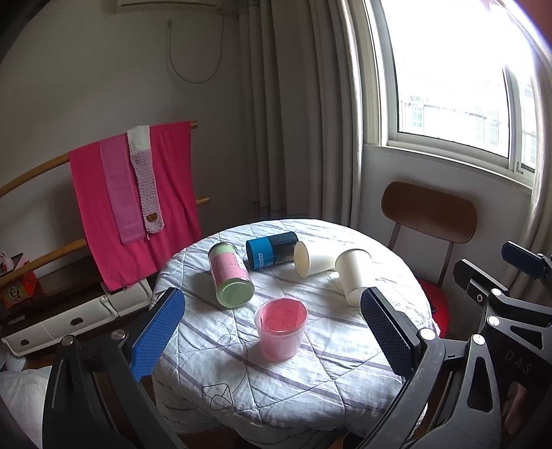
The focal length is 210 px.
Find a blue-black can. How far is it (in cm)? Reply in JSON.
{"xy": [273, 250], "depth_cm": 43.1}
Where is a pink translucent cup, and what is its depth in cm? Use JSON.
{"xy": [280, 320], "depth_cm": 27.3}
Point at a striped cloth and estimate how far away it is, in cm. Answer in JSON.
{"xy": [213, 379], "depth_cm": 21.8}
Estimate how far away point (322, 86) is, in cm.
81.6
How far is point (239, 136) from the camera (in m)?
1.50
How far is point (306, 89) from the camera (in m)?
0.89
